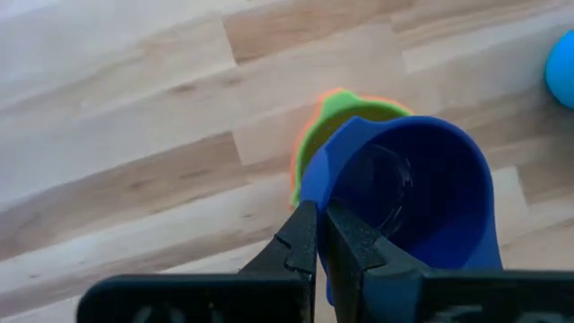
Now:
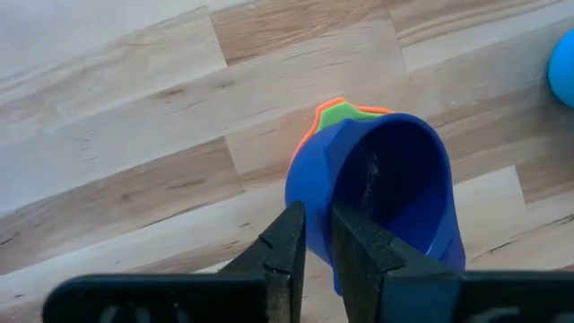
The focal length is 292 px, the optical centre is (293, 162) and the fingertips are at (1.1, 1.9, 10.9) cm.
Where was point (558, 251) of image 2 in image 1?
[559, 254]
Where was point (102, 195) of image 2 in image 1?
[112, 183]
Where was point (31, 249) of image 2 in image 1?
[44, 233]
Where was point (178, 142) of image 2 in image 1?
[188, 134]
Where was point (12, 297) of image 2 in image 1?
[27, 277]
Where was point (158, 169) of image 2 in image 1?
[167, 159]
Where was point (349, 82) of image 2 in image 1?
[351, 81]
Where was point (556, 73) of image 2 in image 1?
[554, 75]
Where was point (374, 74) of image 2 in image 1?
[375, 74]
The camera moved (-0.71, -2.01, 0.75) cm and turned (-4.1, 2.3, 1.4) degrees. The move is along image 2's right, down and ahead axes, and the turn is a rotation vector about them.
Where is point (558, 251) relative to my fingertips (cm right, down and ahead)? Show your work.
Same point in image 1: (559, 254)
Lens distortion: small
With the camera's turn undone = (559, 254) rotated by (4.1, -2.3, -1.4) degrees = (536, 223)
Parallax in y = 223 − 251 = -28 px
Pixels from centre = 223 − 162 = 61 px
Depth = (focal length × move down − pixels from centre × move ahead) ÷ parallax = (292 × (-2.01) − 61 × 0.75) ÷ (-28) = (-586.92 − 45.75) ÷ (-28) = -632.67 ÷ (-28) = 22.6 cm
Right of the camera ≈ 20.8 cm
Down from the camera ≈ 7.0 cm
Offset = (right, down, depth) − fingertips = (20.8, 7.0, 22.6) − (1.1, 1.9, 10.9) = (19.7, 5.1, 11.7) cm
Would the fingertips close on that exact spot? no
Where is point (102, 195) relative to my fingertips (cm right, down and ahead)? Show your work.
Same point in image 1: (112, 183)
Lens distortion: small
With the camera's turn undone = (112, 183) rotated by (4.1, -2.3, -1.4) degrees = (96, 167)
Parallax in y = 167 − 195 = -28 px
Pixels from centre = 167 − 162 = 5 px
Depth = (focal length × move down − pixels from centre × move ahead) ÷ parallax = (292 × (-2.01) − 5 × 0.75) ÷ (-28) = (-586.92 − 3.75) ÷ (-28) = -590.67 ÷ (-28) = 21.1 cm
Right of the camera ≈ -14.0 cm
Down from the camera ≈ 2.4 cm
Offset = (right, down, depth) − fingertips = (-14.0, 2.4, 21.1) − (1.1, 1.9, 10.9) = (-15.1, 0.5, 10.2) cm
Would the fingertips close on that exact spot? no
